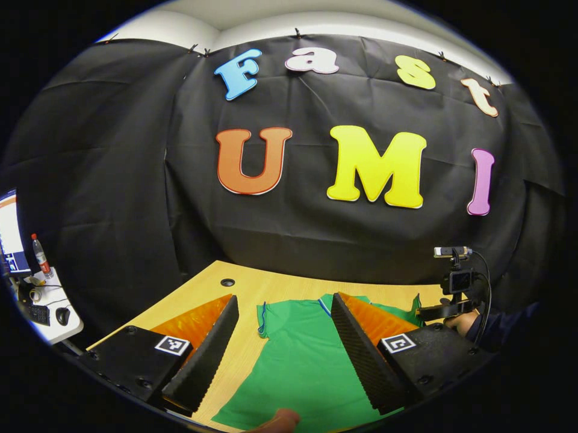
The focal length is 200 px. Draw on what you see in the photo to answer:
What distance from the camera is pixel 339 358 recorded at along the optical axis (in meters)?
0.31

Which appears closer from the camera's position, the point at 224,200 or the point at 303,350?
the point at 303,350

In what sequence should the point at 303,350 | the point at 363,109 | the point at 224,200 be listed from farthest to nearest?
the point at 224,200, the point at 363,109, the point at 303,350

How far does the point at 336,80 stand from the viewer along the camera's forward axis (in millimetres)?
579

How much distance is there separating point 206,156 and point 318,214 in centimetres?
54.3

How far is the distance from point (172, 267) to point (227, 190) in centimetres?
51.6

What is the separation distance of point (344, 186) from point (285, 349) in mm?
578

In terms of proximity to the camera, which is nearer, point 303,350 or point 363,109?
point 303,350

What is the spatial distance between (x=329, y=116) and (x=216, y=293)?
0.80 m

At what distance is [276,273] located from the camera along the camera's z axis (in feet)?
2.36

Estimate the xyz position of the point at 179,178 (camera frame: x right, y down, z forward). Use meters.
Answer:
(-0.480, -0.194, 0.733)

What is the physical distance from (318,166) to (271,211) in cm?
25.0

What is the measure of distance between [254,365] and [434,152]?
0.90m

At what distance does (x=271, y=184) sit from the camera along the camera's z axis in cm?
69.2

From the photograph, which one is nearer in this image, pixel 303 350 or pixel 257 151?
pixel 303 350

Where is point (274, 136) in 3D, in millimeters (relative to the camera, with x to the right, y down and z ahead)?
(-55, -344, 672)

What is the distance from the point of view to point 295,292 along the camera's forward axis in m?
0.59

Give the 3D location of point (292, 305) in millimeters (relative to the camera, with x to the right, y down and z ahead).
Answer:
(12, 302, 522)

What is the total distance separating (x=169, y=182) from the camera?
74.4 cm

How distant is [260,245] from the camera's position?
0.73 m

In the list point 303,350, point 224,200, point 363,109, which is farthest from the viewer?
point 224,200

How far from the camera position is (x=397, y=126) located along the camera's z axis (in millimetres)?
548

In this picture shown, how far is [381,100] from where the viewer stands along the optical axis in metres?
0.55
